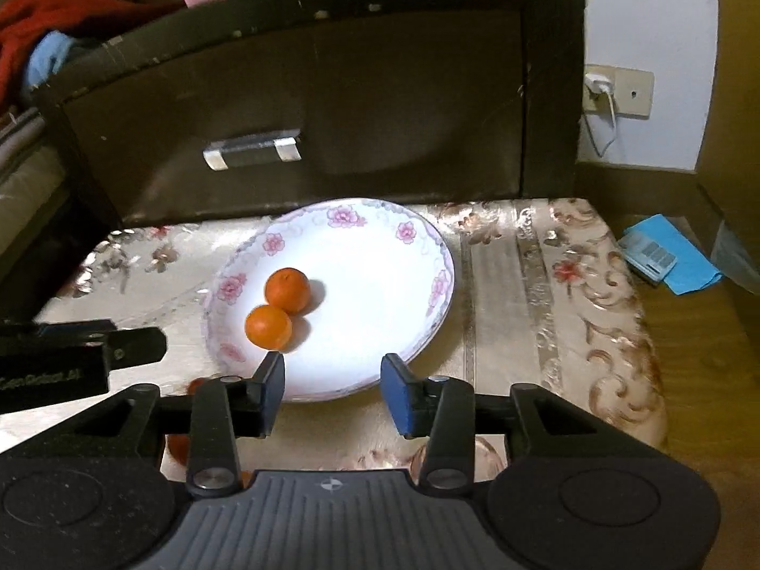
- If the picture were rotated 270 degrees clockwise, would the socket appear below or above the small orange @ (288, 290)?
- above
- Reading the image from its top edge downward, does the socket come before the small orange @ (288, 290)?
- yes
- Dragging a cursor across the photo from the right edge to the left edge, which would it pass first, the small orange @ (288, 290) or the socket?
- the socket
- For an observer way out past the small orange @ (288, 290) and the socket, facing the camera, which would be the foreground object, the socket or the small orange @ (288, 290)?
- the socket
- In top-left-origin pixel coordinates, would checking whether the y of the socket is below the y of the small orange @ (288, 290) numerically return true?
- yes
